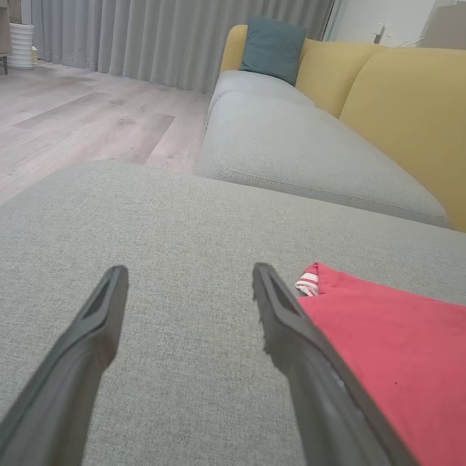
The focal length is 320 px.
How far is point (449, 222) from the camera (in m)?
0.690
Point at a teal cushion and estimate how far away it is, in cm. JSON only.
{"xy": [276, 37], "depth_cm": 241.4}
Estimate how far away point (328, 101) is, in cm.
167.3
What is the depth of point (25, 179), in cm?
116.3
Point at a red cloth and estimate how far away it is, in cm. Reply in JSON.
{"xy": [448, 361], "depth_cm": 20.0}
